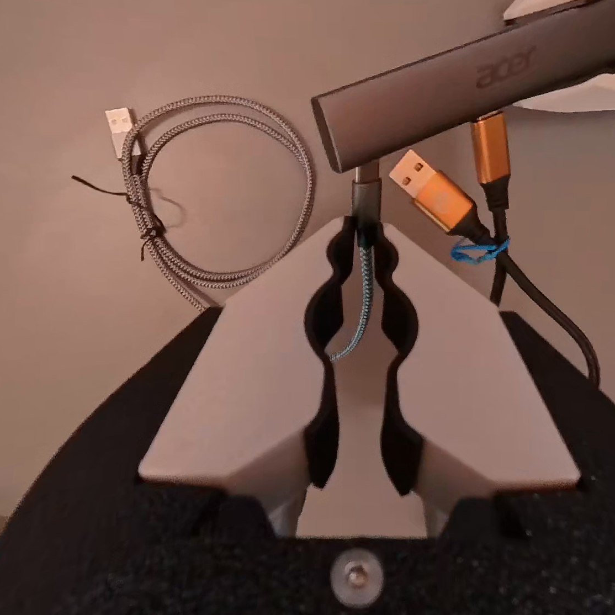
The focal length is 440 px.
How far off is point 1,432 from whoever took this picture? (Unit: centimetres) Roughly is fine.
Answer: Somewhere near 30cm.
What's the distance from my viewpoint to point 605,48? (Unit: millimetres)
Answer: Somewhere near 130mm.
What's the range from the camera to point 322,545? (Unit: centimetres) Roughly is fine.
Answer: Estimated at 6cm.
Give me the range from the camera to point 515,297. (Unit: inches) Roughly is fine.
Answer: The camera is 12in from point 515,297.
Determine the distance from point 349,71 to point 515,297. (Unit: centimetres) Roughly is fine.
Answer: Looks like 19cm.
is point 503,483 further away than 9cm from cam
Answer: No.
